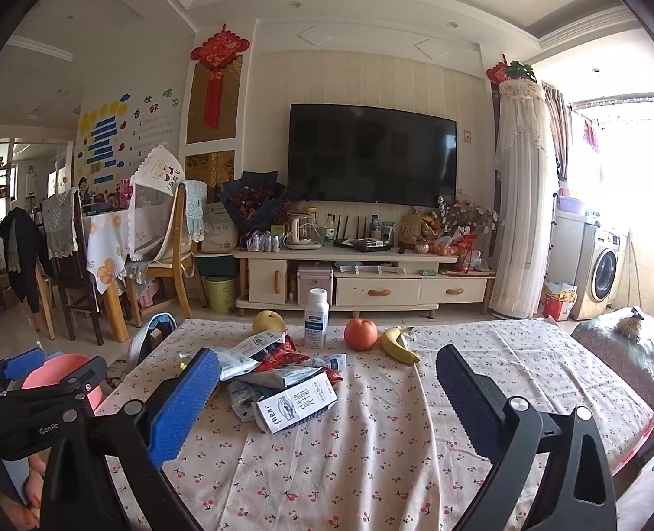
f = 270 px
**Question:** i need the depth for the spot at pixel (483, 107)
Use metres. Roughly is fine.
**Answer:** around 1.62 metres

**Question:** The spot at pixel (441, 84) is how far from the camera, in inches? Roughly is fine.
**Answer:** around 62 inches

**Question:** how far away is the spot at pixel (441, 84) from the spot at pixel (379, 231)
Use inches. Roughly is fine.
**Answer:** around 52 inches

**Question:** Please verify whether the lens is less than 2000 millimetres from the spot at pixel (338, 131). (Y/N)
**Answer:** Y

